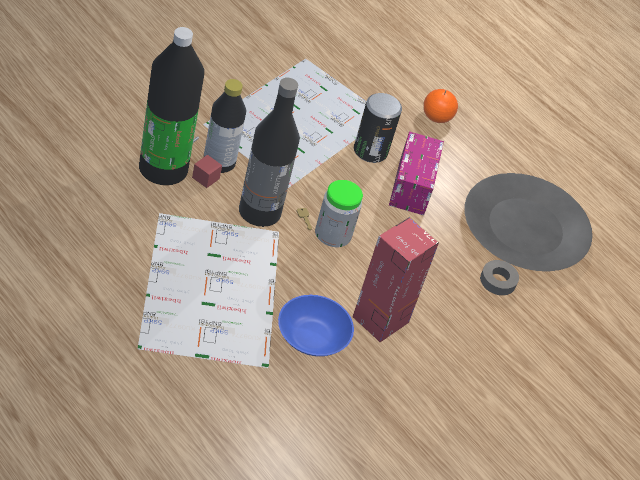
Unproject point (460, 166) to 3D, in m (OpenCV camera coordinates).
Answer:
(0.264, -0.138, 2.628)

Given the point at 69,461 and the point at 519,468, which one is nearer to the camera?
the point at 69,461

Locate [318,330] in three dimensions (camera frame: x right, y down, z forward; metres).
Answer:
(-0.002, 0.149, 2.294)

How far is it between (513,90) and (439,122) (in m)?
0.218

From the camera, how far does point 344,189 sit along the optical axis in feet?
7.779

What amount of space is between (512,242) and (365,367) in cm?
42.0

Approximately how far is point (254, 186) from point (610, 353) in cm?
67.1

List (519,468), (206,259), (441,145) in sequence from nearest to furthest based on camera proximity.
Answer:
(519,468), (206,259), (441,145)

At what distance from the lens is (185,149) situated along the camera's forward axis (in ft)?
7.893

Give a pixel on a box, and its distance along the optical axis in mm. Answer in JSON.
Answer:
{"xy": [416, 173], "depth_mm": 2488}

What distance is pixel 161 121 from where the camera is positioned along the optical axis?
2343mm

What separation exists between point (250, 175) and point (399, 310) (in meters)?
0.345

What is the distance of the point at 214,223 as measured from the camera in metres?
2.414

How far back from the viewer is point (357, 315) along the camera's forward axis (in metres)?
2.319

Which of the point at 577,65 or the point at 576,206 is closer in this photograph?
the point at 576,206

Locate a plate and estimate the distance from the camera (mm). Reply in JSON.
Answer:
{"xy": [528, 222], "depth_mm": 2556}

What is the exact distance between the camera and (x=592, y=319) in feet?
7.975

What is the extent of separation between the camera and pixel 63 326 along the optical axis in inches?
86.94

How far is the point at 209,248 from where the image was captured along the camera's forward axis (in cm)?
237.4
